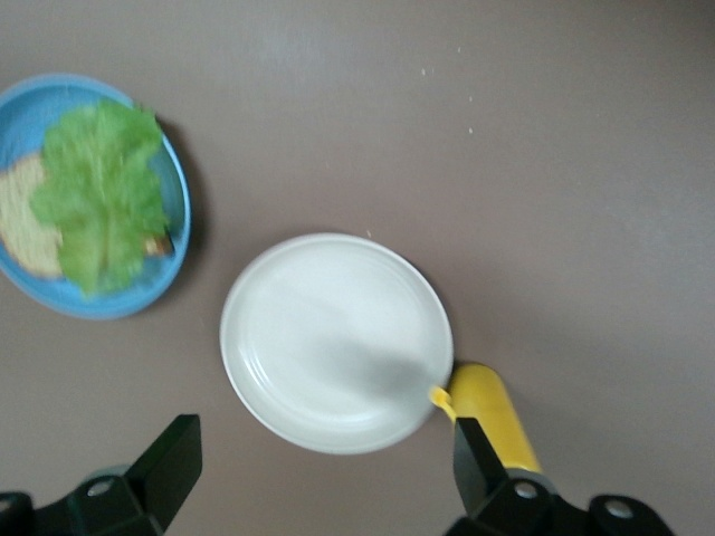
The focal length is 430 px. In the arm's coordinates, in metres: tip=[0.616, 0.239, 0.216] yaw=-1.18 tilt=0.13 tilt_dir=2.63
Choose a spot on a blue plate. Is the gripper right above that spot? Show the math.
Blue plate: pixel (34, 105)
Spot straight below the gripper: (369, 291)
Offset right in the picture: about -0.274 m
Offset up in the picture: about 0.158 m
Picture right, in the arm's axes = (cos(yaw), sin(yaw)) = (cos(-1.18), sin(-1.18)) = (0.381, -0.925)
Picture up, in the arm's axes = (-sin(yaw), cos(yaw)) = (0.925, 0.381)
Move = offset right * picture right + offset up * picture up = -0.274 * (0.381, -0.925) + 0.158 * (0.925, 0.381) = (0.042, 0.314) m
New position = tip + move = (0.616, 0.239) + (0.042, 0.314) = (0.658, 0.553) m
Length of the move = sqrt(0.042^2 + 0.314^2) = 0.317 m
Lined up (within 0.02 m)? 0.317 >= 0.02, so no
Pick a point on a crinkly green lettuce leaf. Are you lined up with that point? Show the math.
Crinkly green lettuce leaf: pixel (101, 190)
Spot straight below the gripper: (369, 291)
Offset right in the picture: about -0.211 m
Offset up in the picture: about 0.089 m
Picture right, in the arm's axes = (cos(yaw), sin(yaw)) = (cos(-1.18), sin(-1.18)) = (0.381, -0.925)
Picture up, in the arm's axes = (-sin(yaw), cos(yaw)) = (0.925, 0.381)
Move = offset right * picture right + offset up * picture up = -0.211 * (0.381, -0.925) + 0.089 * (0.925, 0.381) = (0.002, 0.229) m
New position = tip + move = (0.616, 0.239) + (0.002, 0.229) = (0.618, 0.468) m
Length of the move = sqrt(0.002^2 + 0.229^2) = 0.229 m
Lined up (within 0.02 m)? 0.229 >= 0.02, so no
